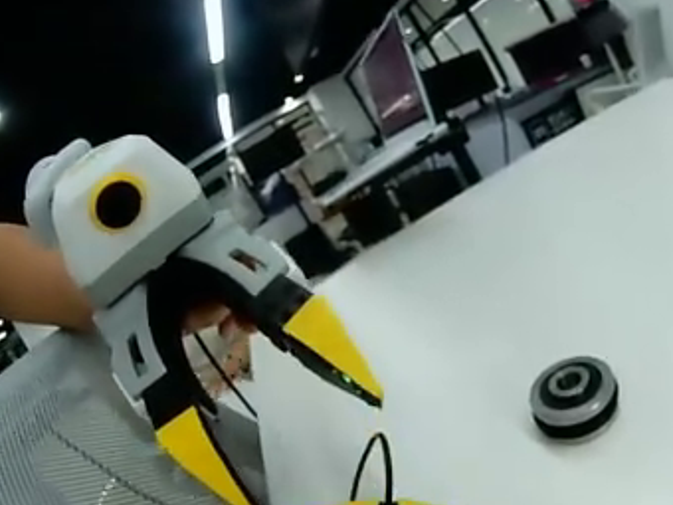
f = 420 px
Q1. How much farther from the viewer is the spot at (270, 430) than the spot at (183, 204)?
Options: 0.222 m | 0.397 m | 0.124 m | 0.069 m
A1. 0.124 m

